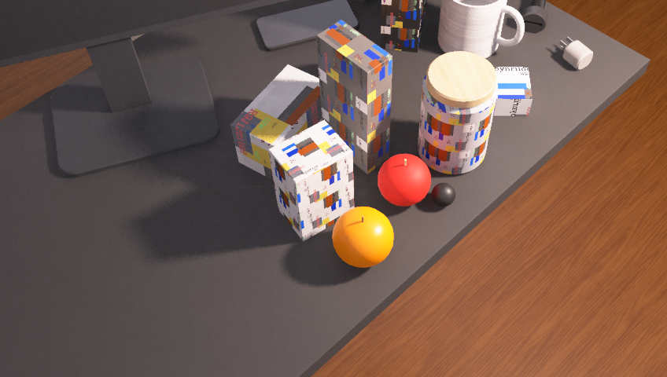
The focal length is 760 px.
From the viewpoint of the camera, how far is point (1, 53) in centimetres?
90.7

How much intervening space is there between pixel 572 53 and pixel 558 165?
1.104 m

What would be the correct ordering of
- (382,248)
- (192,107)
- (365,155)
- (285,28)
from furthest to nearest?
1. (285,28)
2. (192,107)
3. (365,155)
4. (382,248)

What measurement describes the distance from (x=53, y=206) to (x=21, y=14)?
0.244 metres

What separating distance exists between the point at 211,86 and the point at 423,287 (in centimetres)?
99.8

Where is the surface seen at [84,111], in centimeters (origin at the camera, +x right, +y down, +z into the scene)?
(-34.7, -10.7, 105.3)

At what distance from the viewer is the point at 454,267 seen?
1940 mm

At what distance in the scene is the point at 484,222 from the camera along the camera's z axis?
2017 mm

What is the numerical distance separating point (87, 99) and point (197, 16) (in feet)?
0.747

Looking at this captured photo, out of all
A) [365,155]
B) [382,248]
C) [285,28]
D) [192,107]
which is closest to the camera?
[382,248]

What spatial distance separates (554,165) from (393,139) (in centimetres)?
122.9

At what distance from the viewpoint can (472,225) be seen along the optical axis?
0.950m

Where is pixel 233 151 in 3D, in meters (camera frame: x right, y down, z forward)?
(-0.134, -0.049, 1.014)

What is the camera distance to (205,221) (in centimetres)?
94.8

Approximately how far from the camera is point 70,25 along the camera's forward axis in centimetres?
90.6

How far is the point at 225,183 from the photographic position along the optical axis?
983mm

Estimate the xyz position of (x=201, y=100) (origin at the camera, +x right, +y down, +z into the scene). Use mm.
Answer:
(-184, -124, 1058)

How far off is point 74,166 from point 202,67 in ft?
0.766

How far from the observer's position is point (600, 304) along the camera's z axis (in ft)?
6.113

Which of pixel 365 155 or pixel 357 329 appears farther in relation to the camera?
pixel 365 155

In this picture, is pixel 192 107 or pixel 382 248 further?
pixel 192 107

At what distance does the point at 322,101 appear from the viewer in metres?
0.958
